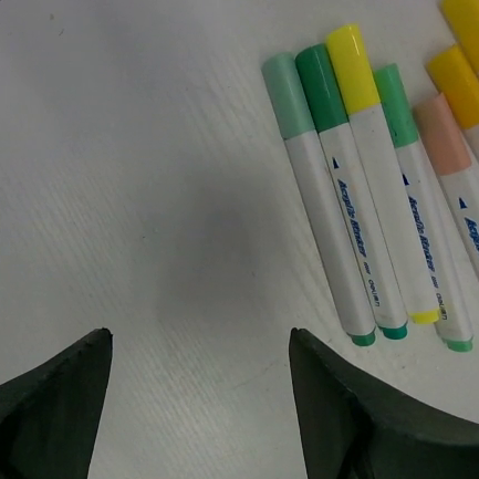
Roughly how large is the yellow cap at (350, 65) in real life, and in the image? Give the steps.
Actual size ≈ 3.0 cm
Edges: (340, 29), (364, 109)
Size in the image = √((364 − 340)² + (109 − 29)²) = 84 px
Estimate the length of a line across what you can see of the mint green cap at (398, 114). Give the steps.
Actual size ≈ 3.0 cm
Edges: (384, 67), (407, 144)
Size in the image = √((407 − 384)² + (144 − 67)²) = 80 px
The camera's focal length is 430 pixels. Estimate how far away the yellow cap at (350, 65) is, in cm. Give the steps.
Distance from the camera = focal length × actual size / size in the image = 430 × 3.0 / 84 = 15.4 cm
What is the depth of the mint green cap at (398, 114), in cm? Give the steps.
Distance from the camera = focal length × actual size / size in the image = 430 × 3.0 / 80 = 16.1 cm
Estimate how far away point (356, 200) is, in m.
0.172
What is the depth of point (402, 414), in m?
0.078
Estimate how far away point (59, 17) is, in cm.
16.6
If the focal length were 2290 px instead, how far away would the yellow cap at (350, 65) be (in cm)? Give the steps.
Distance from the camera = focal length × actual size / size in the image = 2290 × 3.0 / 84 = 81.8 cm
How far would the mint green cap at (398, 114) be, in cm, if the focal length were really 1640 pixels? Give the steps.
Distance from the camera = focal length × actual size / size in the image = 1640 × 3.0 / 80 = 61.5 cm
